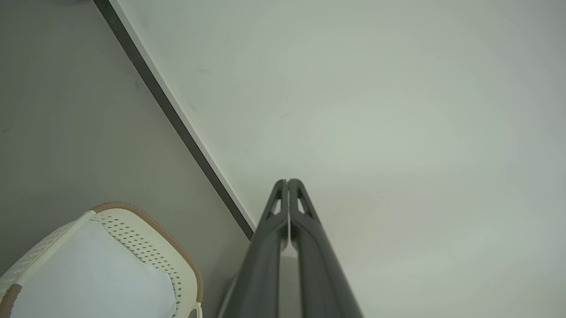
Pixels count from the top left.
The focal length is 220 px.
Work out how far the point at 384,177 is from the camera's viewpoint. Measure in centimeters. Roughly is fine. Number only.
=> 74
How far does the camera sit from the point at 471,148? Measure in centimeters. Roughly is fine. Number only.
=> 65
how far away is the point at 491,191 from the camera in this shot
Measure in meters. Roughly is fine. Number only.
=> 0.71
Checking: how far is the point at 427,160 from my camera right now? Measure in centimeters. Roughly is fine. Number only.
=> 69
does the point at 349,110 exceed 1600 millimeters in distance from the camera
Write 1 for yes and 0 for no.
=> 0
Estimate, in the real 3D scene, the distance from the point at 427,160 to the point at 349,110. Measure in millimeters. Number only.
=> 312
